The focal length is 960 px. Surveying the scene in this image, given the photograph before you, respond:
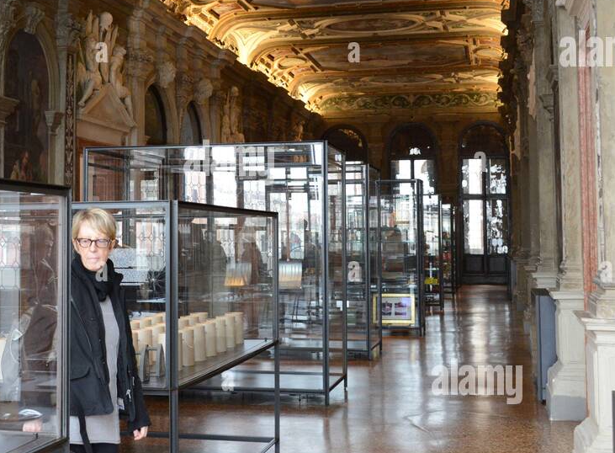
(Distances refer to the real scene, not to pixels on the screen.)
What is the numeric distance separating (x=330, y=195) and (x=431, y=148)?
76.9ft

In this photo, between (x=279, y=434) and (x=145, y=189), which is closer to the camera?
(x=279, y=434)

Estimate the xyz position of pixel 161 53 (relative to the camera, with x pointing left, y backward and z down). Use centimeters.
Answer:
(288, -1889, -343)

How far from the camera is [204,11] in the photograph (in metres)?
21.4

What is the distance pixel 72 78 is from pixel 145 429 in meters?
10.9

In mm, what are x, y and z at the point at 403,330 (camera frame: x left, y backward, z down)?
(-1599, -16454, 1743)

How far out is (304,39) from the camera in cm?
2547

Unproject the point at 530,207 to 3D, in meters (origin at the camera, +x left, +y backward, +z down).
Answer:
(-3.55, -15.79, -0.31)

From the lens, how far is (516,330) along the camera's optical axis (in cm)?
1677

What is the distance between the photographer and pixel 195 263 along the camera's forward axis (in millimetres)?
6430

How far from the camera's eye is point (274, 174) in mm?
9753

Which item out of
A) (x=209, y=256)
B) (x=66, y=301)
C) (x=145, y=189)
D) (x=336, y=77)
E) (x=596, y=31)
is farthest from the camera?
(x=336, y=77)

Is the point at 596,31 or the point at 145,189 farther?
the point at 145,189

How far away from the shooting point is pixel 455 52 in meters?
27.0

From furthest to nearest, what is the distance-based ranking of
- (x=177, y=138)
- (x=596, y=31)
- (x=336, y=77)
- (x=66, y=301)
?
(x=336, y=77) > (x=177, y=138) > (x=596, y=31) > (x=66, y=301)

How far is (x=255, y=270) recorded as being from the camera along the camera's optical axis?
735cm

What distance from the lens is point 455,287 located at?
25556 mm

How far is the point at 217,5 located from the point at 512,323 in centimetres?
940

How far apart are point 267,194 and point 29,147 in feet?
16.5

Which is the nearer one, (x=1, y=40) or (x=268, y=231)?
(x=268, y=231)

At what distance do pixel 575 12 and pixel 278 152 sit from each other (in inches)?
129

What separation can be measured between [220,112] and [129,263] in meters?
16.6

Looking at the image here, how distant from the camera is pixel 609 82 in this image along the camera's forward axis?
5599 millimetres
